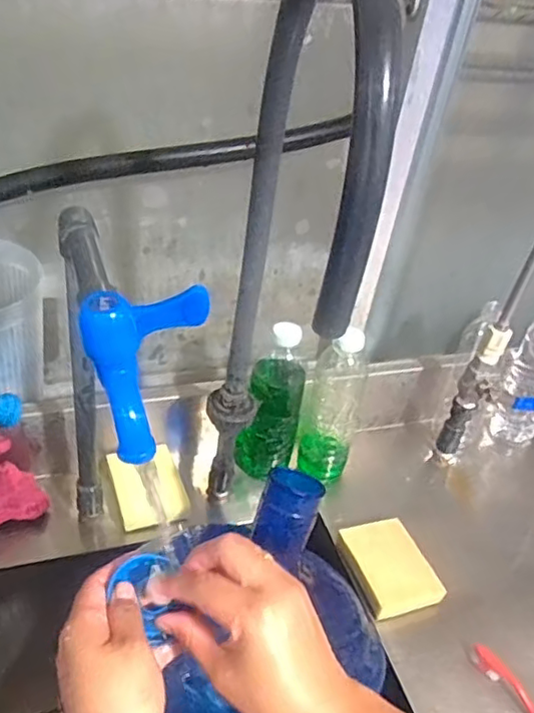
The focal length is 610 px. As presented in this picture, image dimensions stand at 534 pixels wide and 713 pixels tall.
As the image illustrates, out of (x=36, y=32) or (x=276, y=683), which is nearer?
(x=276, y=683)

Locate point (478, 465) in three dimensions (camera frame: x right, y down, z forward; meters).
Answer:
(0.293, 0.152, 0.857)

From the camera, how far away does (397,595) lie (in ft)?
2.016

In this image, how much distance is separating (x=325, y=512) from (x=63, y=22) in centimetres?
59.3

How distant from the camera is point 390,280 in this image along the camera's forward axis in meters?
0.834

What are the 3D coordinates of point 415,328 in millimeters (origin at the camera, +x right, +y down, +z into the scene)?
(213, -39, 888)

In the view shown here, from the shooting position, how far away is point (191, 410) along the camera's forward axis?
2.392 feet

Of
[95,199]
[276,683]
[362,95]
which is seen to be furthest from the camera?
[95,199]

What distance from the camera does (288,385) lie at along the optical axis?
2.181ft

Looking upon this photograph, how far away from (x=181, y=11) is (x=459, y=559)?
63.2 centimetres

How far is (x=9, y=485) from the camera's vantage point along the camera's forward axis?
615mm

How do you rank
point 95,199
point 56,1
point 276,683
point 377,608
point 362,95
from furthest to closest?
point 95,199 → point 377,608 → point 56,1 → point 276,683 → point 362,95

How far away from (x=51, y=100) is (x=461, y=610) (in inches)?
26.08

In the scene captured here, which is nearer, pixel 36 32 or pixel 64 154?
pixel 36 32

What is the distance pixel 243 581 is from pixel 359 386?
37.1 cm

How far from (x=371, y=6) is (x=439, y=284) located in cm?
61.3

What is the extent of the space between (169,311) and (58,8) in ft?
1.348

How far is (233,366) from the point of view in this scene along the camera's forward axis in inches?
23.58

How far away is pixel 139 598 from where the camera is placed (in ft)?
1.256

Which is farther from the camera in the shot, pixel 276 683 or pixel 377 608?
pixel 377 608

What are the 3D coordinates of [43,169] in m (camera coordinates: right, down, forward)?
(-0.224, -0.186, 0.601)

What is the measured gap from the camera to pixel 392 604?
0.610 metres

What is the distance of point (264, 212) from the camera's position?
0.496m
